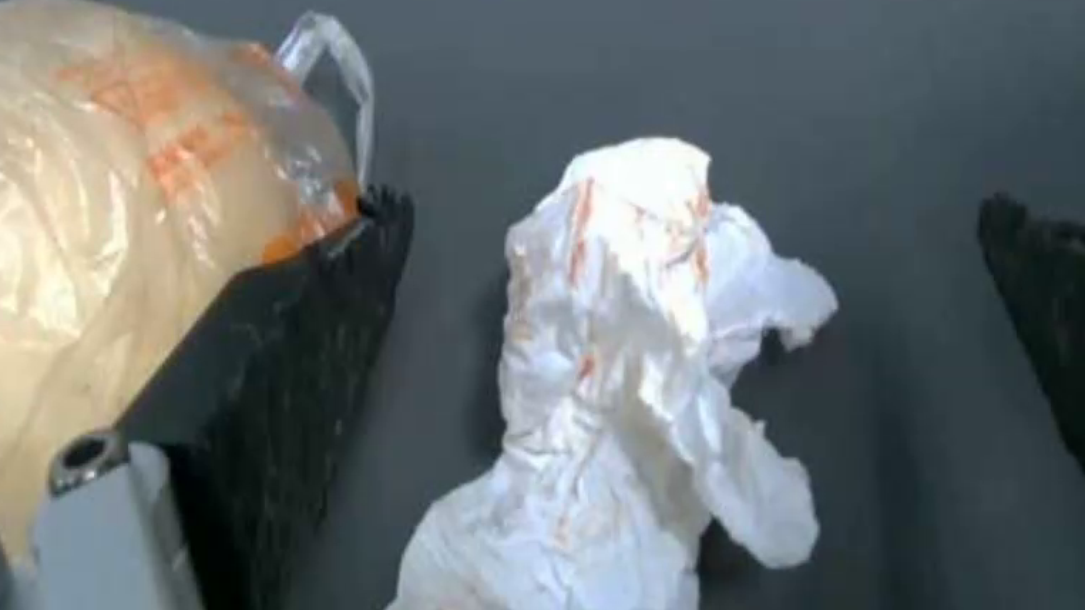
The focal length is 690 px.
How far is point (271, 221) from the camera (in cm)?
10.7
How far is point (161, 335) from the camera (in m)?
0.092
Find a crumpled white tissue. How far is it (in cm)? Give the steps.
Position in the image: (625, 404)
Edges: (499, 384), (811, 489)
Apparent size = √((811 − 499)² + (489 − 384)²) = 329 px
Actual size ≈ 5.0 cm
Distance from the camera = focal length × actual size / apparent size = 690 × 5.0 / 329 = 10.5 cm
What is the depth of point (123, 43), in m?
0.100
